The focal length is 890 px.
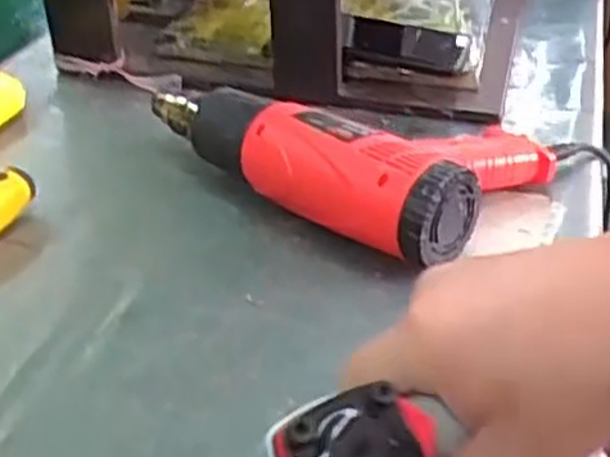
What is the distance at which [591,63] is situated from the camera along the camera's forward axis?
2.856 ft

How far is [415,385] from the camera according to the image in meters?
0.317

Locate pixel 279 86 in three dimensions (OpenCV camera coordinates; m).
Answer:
(-0.021, -0.126, 0.809)

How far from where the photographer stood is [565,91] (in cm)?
82.8

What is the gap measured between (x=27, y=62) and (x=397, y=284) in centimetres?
46.2

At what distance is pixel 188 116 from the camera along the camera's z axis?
0.686 meters

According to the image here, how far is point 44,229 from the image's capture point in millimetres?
636

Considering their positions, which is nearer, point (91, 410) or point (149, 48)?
point (91, 410)

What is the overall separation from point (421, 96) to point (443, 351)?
1.643ft

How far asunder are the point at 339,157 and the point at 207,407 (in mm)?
180

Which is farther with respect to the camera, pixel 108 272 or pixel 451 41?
pixel 451 41

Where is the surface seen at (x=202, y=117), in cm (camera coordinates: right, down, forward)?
(-7.2, -8.1, 67.6)

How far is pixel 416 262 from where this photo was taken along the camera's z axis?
1.825ft

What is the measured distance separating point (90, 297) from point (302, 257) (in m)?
0.131

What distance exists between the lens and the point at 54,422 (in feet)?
1.592

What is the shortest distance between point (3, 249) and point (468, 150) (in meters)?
0.317

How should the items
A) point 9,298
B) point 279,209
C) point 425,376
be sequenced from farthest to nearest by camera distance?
point 279,209
point 9,298
point 425,376

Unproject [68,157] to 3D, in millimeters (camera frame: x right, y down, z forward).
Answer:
(-176, -54, 724)

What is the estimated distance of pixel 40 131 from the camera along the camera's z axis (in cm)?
76.3

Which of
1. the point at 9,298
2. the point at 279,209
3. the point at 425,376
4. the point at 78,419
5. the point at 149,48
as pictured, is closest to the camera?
the point at 425,376

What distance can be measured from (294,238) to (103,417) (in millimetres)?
185

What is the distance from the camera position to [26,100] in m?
0.785
